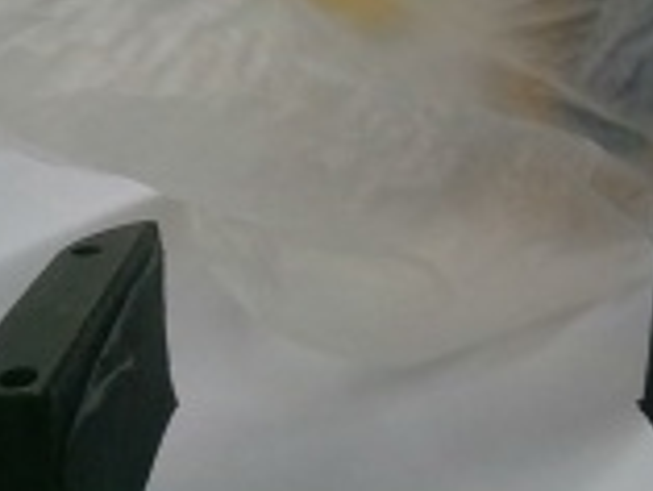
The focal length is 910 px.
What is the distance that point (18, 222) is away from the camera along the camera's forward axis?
291 mm

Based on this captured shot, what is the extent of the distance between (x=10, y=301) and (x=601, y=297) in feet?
0.580

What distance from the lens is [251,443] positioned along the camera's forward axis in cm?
22.2

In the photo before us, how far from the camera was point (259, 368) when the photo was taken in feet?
0.803

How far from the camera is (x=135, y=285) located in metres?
0.092

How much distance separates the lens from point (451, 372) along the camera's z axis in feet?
0.810

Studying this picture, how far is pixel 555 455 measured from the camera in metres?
0.225

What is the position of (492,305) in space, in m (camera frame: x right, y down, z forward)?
(0.048, 0.017, 0.261)

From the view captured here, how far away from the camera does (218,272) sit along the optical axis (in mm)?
266

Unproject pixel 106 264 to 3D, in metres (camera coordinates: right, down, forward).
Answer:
(-0.023, 0.002, 0.093)

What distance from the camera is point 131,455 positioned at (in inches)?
3.51

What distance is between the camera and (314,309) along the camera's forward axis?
0.823 feet

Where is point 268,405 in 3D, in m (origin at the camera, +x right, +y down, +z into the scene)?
(-0.015, 0.041, 0.233)
